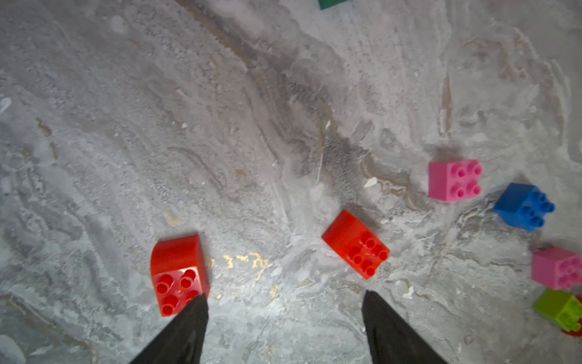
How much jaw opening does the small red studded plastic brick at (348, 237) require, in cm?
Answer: 3.0
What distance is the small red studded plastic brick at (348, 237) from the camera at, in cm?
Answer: 16.5
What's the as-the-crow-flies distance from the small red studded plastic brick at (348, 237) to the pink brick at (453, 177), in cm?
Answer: 10.1
